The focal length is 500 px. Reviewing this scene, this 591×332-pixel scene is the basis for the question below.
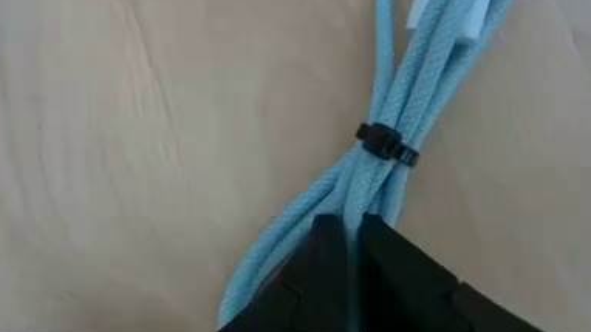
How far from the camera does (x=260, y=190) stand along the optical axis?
9.4 cm

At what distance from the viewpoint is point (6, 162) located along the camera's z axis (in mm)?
97

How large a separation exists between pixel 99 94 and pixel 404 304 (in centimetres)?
6.8

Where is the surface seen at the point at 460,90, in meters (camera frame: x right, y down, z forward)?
(0.031, -0.014, 0.094)

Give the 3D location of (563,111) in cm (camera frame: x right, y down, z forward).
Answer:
(5.0, -1.0, 9.3)

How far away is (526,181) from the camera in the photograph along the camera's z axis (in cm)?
9.2

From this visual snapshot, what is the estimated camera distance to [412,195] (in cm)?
9.3

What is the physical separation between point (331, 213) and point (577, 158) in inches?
1.82

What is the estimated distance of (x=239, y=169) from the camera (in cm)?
9.5

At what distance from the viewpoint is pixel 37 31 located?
0.321 ft

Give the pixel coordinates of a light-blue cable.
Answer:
(409,102)

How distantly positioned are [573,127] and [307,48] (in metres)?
0.051

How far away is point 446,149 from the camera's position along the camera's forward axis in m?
0.093

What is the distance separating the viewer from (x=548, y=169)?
0.092 m

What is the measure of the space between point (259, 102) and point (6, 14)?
54mm
